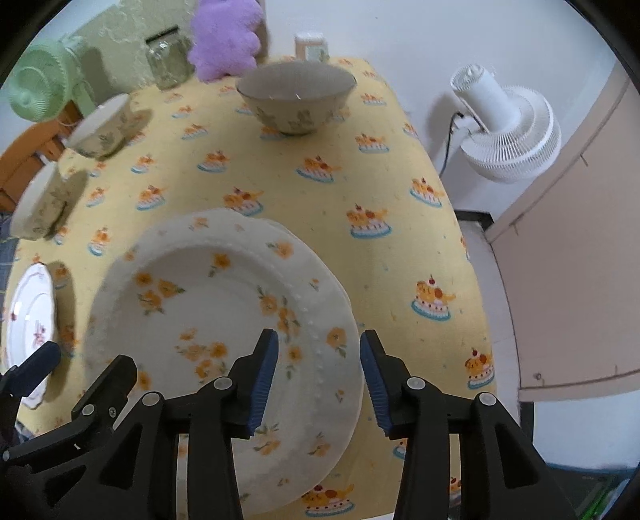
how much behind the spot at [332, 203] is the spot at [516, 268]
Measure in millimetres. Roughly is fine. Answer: about 672 millimetres
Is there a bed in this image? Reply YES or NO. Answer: NO
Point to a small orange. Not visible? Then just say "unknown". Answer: unknown
